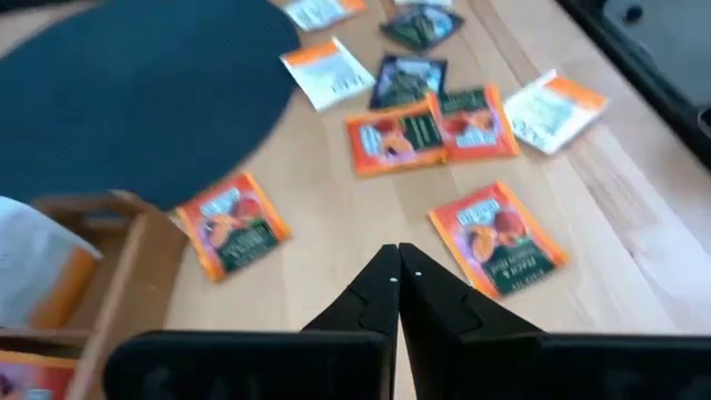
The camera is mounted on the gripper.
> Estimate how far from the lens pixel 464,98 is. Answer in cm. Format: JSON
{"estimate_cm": 32.3}
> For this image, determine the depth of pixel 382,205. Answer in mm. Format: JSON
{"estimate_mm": 278}
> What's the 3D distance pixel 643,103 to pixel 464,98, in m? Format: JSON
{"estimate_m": 0.152}
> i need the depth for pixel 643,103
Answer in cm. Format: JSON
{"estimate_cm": 30.8}
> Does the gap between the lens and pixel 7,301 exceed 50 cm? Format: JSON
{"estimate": false}
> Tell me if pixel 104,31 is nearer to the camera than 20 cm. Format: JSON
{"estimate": false}
